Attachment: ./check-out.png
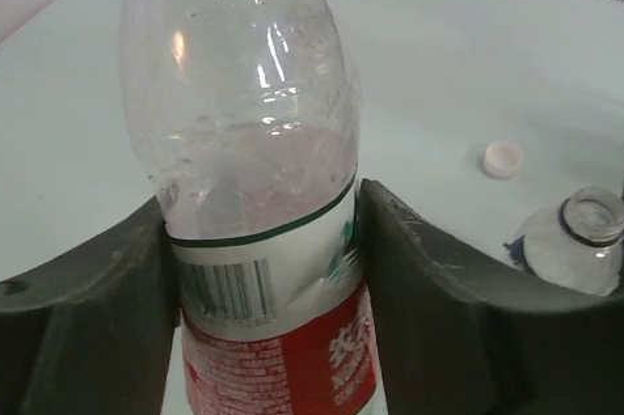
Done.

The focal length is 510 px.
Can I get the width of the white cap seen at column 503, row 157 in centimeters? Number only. 3.5
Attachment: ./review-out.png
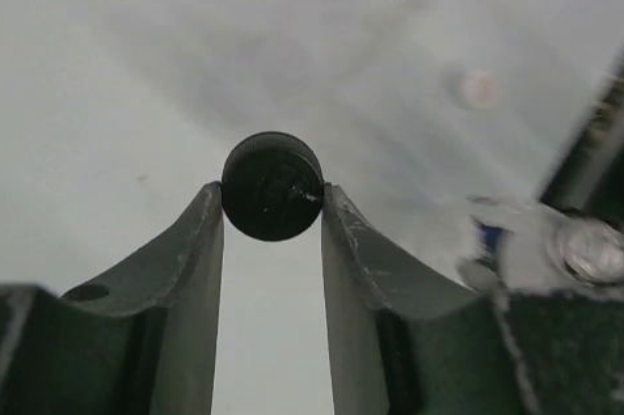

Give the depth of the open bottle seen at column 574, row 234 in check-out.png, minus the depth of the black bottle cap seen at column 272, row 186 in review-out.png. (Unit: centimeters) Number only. 12.9
